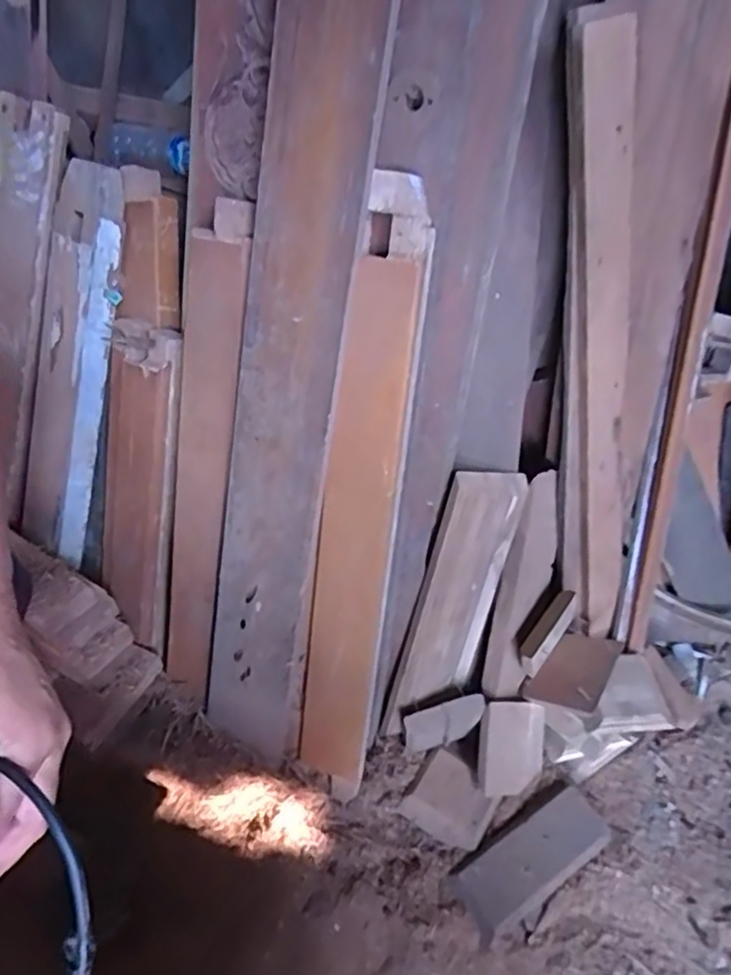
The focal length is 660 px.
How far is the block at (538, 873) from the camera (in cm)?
104.1
